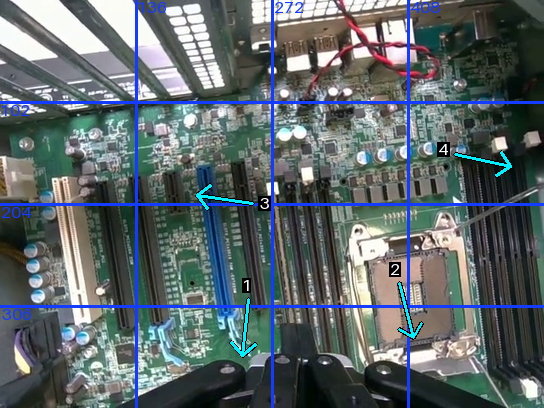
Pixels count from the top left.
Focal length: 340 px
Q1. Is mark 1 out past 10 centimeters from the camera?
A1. Yes

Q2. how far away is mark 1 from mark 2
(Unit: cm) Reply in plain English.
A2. roughly 11.0 centimeters

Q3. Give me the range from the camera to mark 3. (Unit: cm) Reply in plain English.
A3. About 20.9 centimeters from the camera.

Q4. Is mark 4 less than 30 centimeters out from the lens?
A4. Yes

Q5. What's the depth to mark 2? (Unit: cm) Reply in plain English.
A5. 21.3 centimeters, roughly.

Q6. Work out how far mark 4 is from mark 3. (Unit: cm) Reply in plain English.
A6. The distance is about 19.9 centimeters.

